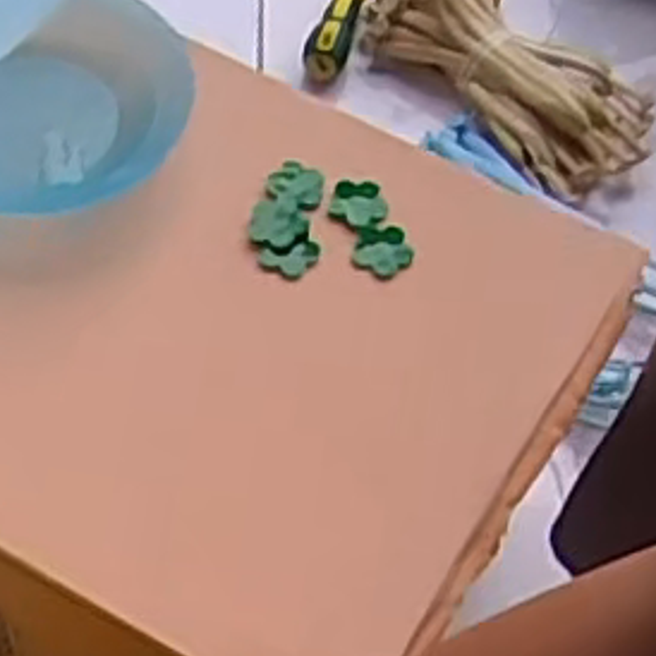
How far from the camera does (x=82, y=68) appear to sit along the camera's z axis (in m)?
0.547

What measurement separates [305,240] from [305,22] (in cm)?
57.0

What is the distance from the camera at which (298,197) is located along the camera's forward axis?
52.9 centimetres

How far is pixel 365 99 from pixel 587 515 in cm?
41.5

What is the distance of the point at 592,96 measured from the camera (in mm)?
861

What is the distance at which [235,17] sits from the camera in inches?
42.32

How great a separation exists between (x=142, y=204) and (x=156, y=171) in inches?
0.63

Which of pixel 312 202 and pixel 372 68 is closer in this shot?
pixel 312 202

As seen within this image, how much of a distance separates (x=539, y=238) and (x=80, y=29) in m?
0.205

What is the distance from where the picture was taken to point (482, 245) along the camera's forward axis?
527 mm

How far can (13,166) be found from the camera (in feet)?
1.721

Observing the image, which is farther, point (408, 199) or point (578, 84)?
point (578, 84)

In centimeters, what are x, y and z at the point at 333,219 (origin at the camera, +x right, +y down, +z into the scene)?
(0.2, -4.3, 52.7)

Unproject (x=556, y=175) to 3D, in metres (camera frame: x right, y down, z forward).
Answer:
(0.141, -0.094, 0.845)

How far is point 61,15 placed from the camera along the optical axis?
0.544 meters

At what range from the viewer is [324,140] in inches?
21.56

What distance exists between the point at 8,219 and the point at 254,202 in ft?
0.323

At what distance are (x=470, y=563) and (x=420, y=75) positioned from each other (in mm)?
496

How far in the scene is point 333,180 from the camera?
1.758ft

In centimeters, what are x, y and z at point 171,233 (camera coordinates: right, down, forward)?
(-6.0, -3.6, 50.9)

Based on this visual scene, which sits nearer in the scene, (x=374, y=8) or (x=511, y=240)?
(x=511, y=240)
